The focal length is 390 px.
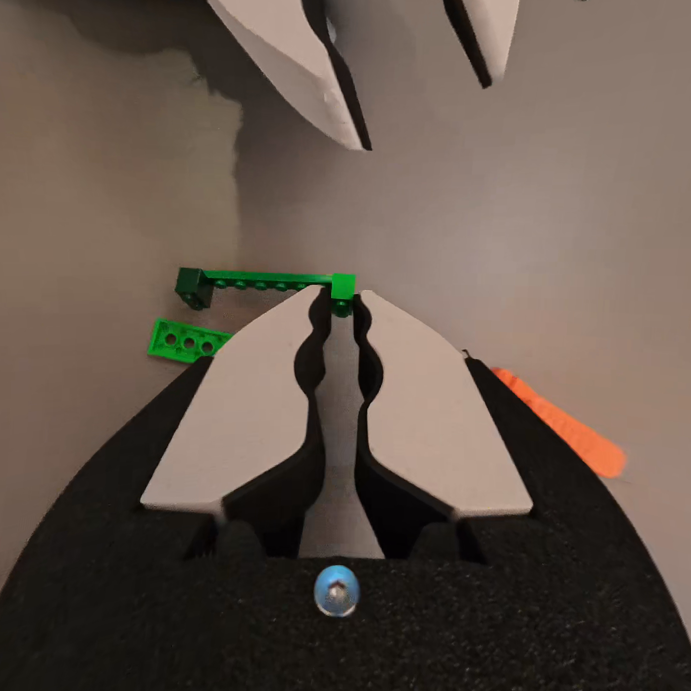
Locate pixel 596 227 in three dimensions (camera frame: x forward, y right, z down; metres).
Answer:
(0.191, 0.125, -0.060)

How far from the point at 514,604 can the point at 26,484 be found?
0.641ft

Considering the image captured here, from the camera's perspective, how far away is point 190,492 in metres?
0.066

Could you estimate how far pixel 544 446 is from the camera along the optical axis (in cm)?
7.5

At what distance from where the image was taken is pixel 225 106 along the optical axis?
0.181 meters

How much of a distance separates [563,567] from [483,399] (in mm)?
33

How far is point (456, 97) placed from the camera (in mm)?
190

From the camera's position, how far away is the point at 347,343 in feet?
0.589

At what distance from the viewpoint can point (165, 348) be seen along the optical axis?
17.0 cm

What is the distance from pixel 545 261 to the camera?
18.8cm

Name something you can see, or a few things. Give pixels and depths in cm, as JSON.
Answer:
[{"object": "small bright green brick", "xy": [343, 286], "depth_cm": 13.1}, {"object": "grey table", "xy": [529, 234], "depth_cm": 18.8}]

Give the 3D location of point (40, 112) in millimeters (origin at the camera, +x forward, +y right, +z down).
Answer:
(175, -144, -110)

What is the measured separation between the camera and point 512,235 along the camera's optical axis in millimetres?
188

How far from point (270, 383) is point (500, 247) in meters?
0.147

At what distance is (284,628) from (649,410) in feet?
0.673
